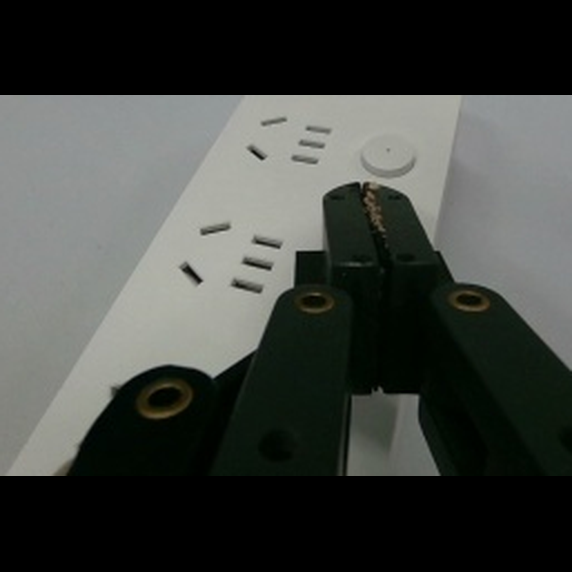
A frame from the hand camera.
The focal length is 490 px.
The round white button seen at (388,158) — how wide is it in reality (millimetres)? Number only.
14
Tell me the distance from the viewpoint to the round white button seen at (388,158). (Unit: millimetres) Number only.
128
